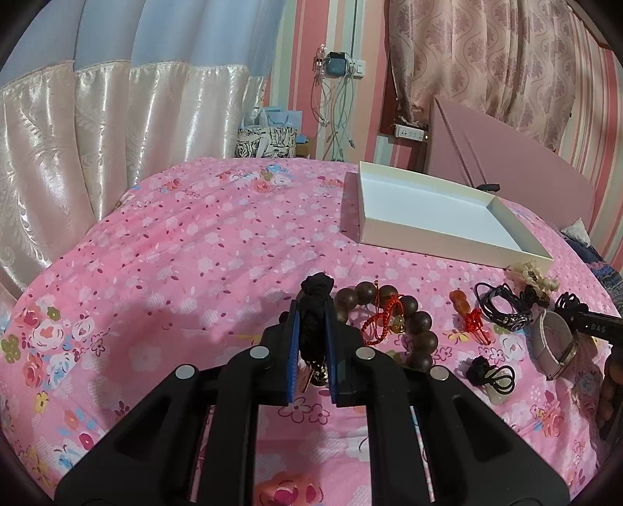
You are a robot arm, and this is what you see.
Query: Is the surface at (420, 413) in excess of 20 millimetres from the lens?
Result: yes
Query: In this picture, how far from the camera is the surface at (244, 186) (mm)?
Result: Close to 336 millimetres.
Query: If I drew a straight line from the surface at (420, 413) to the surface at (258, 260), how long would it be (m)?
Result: Close to 0.196 metres.
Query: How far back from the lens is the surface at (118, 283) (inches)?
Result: Approximately 6.8 inches.
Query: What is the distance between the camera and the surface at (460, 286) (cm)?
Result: Somewhere near 22.2 centimetres.
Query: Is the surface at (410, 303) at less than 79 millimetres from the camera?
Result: no
